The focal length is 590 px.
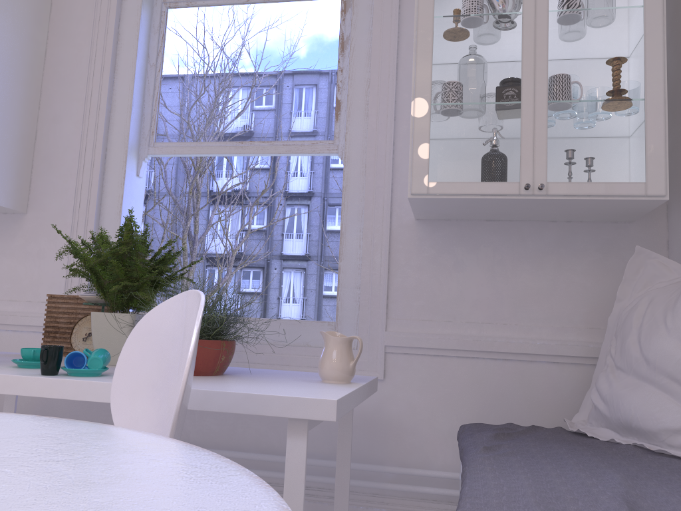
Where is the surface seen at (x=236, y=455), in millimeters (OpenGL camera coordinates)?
(-413, -794, -2343)

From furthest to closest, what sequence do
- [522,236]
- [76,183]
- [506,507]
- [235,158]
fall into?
1. [235,158]
2. [76,183]
3. [522,236]
4. [506,507]

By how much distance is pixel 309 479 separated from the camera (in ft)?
7.47

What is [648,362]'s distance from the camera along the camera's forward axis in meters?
1.75

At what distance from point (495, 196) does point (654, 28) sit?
29.3 inches

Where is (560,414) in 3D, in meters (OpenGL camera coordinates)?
(0.82, -0.59, -2.20)

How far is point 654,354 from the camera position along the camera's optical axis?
5.69 feet

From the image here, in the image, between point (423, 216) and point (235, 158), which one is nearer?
point (423, 216)

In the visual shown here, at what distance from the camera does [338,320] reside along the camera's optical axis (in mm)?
2438

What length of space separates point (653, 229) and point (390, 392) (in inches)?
46.3

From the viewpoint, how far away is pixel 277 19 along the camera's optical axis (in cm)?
279

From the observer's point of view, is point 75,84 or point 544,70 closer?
point 544,70

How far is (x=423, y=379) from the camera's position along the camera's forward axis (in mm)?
2308

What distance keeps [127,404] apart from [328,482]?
1.23 meters

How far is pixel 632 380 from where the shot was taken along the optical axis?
181 centimetres

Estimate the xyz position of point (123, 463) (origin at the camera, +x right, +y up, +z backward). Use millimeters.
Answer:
(-230, -220, -624)

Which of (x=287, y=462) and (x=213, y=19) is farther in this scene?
(x=213, y=19)

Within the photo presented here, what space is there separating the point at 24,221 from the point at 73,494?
2.58m

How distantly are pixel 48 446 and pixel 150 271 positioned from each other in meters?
1.38

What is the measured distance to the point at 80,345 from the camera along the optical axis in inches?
82.3

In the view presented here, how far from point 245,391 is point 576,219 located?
1464mm

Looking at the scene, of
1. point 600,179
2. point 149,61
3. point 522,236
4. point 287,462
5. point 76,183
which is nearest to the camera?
point 287,462

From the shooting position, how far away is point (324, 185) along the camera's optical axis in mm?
5991
